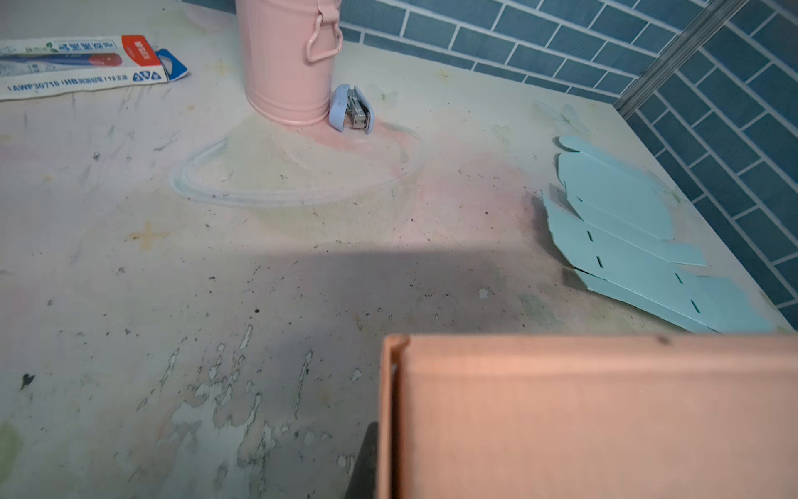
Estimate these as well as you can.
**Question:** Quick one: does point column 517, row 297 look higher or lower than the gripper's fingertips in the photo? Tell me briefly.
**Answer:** In the photo, point column 517, row 297 appears higher than the gripper's fingertips.

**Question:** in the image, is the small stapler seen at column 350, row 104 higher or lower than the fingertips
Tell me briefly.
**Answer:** In the image, the small stapler seen at column 350, row 104 appears higher than the fingertips.

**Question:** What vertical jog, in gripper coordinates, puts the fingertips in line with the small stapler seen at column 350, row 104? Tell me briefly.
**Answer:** Move the gripper 0.104m up.

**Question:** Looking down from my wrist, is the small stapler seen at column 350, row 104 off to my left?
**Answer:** yes

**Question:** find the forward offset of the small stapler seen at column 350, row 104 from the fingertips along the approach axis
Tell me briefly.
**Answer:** 0.309m in the pointing direction.

